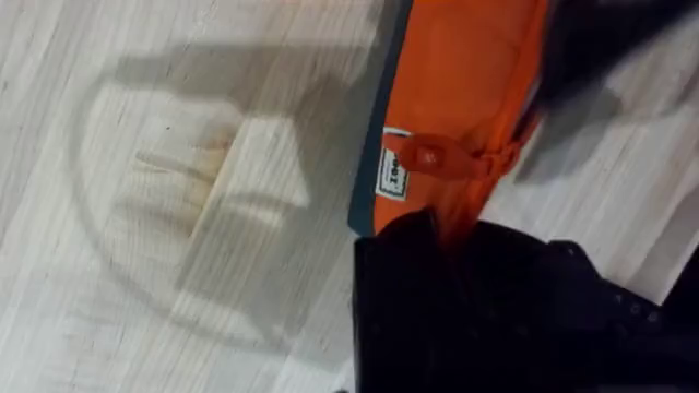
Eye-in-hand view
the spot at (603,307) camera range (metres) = 0.13
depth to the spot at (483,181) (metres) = 0.17
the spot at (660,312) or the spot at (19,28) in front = spot at (19,28)
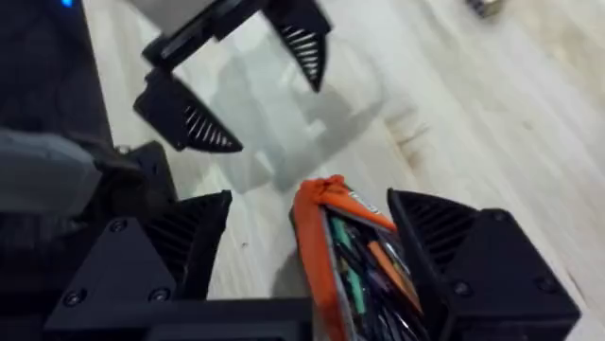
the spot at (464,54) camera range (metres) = 0.45
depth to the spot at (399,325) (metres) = 0.34
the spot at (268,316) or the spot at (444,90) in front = spot at (268,316)
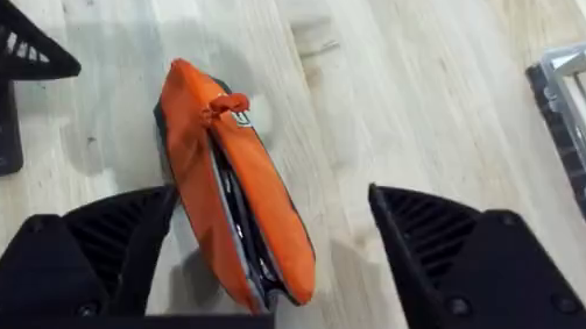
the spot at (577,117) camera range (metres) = 0.41
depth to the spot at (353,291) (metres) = 0.40
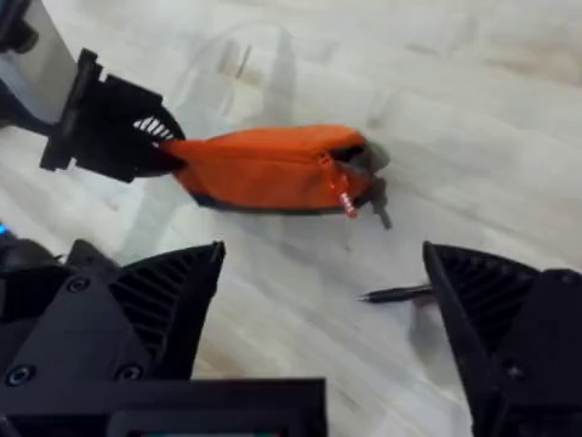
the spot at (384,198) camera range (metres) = 0.42
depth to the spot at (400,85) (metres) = 0.43
